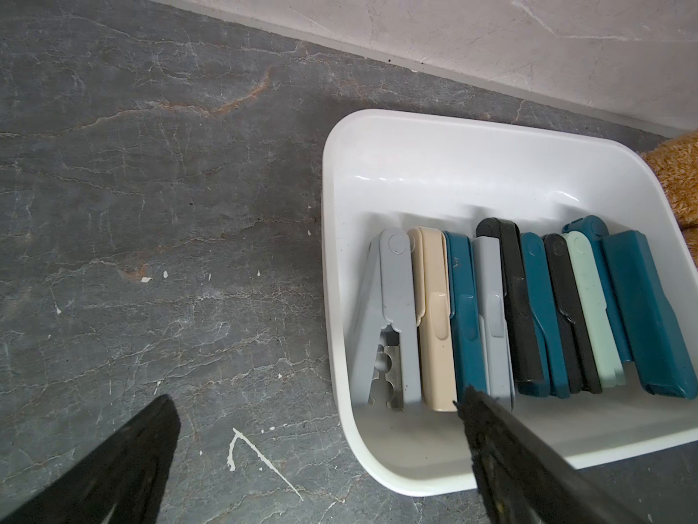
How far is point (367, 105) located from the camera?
0.327 m

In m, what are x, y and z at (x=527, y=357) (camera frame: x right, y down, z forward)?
(0.146, 0.073, 0.260)

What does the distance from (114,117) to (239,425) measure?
0.873 feet

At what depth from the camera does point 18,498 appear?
0.167 meters

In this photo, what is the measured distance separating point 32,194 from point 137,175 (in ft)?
0.243

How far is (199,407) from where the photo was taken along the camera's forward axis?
209 mm

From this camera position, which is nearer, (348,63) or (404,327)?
(404,327)

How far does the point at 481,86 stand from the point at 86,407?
20.14 inches

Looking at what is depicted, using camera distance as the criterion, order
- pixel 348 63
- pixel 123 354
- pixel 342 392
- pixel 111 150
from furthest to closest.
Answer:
pixel 348 63 → pixel 111 150 → pixel 123 354 → pixel 342 392

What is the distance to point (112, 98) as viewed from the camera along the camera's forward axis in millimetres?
240

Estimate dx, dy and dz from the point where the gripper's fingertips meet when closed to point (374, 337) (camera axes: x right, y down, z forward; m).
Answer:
(0.027, 0.007, 0.136)

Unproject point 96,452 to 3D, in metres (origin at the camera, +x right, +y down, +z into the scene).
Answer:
(-0.059, 0.042, 0.065)

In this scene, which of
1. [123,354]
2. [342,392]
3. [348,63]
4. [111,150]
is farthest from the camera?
[348,63]

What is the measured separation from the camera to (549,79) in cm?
42.9

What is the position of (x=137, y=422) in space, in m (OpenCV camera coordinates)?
(-0.057, 0.040, 0.075)

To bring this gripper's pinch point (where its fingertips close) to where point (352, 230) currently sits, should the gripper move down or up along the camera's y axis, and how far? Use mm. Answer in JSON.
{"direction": "up", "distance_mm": 76}

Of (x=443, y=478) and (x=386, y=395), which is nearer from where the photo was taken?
(x=443, y=478)

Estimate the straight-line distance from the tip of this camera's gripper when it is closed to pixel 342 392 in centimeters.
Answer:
8.1

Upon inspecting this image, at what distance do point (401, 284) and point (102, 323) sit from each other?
231 mm

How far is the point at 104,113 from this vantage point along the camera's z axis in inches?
9.24

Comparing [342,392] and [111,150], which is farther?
[111,150]

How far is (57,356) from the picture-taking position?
188mm

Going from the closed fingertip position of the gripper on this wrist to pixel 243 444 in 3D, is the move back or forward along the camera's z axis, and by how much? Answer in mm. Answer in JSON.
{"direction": "forward", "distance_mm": 116}

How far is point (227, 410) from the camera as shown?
21.4 centimetres

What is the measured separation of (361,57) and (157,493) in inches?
15.59

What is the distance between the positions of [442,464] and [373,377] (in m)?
0.065

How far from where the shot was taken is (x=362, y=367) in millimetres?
223
